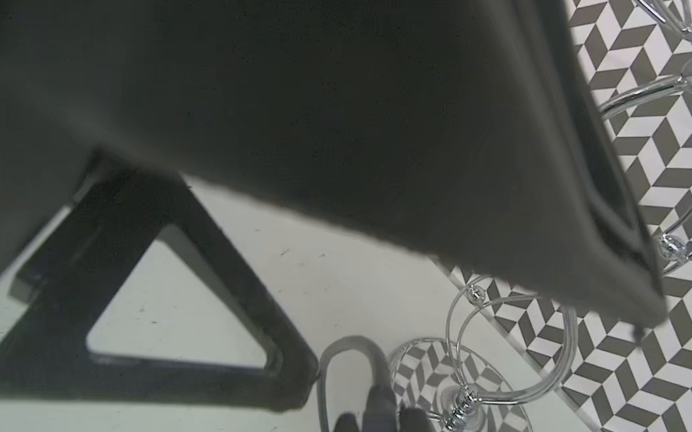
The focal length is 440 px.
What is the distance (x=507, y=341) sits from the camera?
0.50m

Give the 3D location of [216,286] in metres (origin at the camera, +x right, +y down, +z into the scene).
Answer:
(-0.027, 0.014, 0.095)

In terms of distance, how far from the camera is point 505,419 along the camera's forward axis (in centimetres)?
44.3

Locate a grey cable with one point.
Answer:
[348,346]

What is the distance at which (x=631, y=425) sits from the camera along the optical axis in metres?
0.42

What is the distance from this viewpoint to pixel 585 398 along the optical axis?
450 millimetres

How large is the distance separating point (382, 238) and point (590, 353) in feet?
1.56

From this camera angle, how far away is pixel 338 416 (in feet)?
1.20

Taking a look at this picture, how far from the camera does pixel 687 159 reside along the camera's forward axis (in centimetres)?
36.8

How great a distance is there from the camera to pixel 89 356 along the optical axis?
0.08 meters

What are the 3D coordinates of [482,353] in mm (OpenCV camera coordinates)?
(154, 142, 510)

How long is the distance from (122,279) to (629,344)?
1.507 ft

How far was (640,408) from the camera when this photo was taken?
418mm
